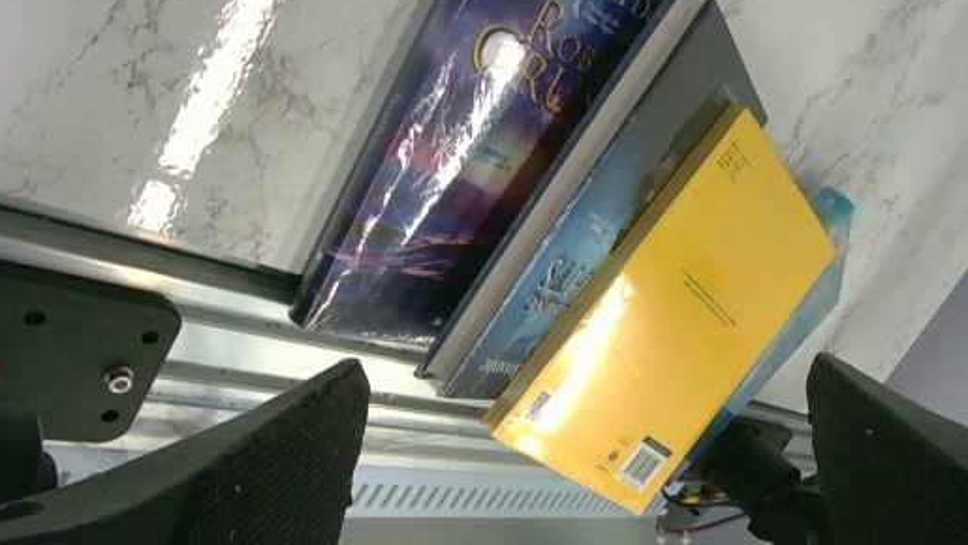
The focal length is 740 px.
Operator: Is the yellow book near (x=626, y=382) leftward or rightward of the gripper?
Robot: right
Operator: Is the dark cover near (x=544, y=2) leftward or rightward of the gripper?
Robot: left
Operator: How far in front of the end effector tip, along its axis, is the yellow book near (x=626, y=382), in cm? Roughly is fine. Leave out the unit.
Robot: 14
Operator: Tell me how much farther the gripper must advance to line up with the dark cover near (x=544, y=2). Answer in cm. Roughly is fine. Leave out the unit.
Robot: 21
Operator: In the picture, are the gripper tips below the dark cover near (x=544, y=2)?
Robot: yes
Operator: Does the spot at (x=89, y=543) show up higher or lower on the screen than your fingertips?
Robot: lower
